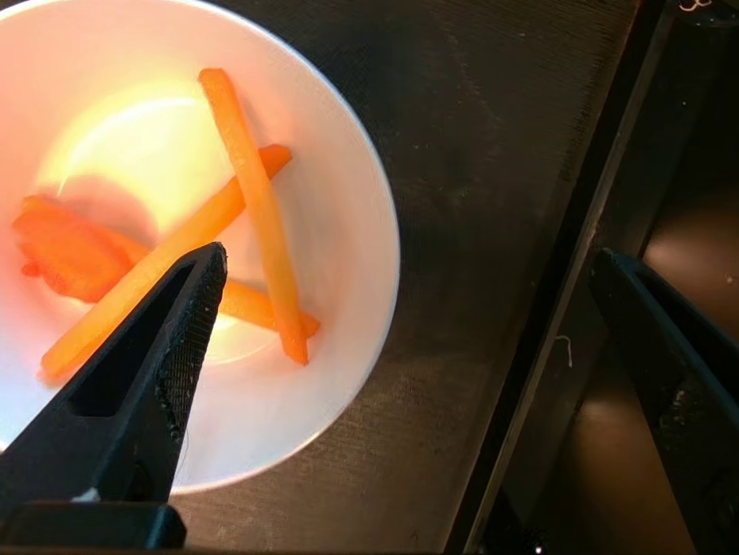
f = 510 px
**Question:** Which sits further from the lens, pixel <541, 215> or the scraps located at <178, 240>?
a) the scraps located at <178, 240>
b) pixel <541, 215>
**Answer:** b) pixel <541, 215>

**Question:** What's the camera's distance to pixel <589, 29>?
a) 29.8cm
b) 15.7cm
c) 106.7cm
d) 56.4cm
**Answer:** b) 15.7cm

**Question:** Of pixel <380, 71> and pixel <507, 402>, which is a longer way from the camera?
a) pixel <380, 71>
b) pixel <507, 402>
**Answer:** b) pixel <507, 402>

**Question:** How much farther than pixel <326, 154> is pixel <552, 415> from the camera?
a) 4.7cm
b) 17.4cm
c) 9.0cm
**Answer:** a) 4.7cm

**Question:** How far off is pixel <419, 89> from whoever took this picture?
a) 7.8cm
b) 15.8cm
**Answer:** b) 15.8cm

